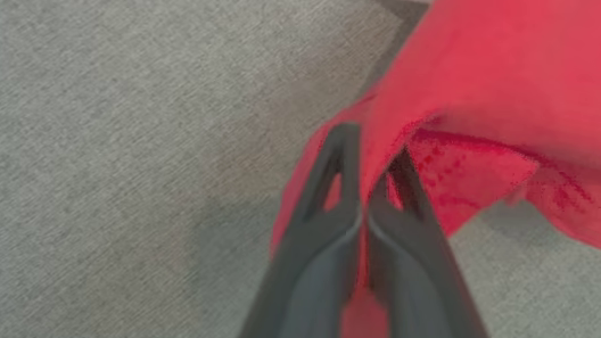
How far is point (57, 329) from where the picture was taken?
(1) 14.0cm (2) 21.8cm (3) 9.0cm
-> 2
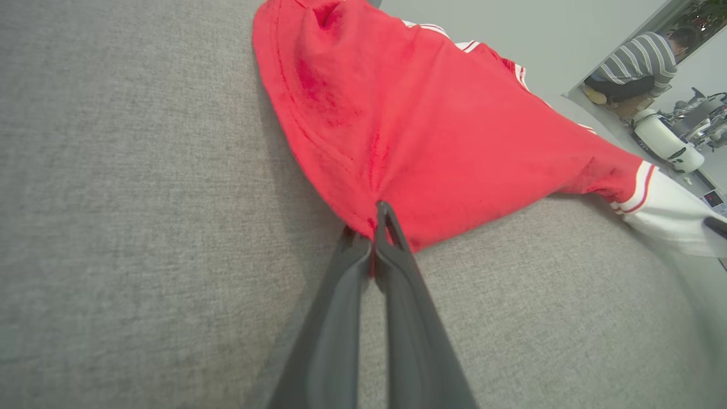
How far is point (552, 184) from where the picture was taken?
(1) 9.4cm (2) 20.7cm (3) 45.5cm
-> 2
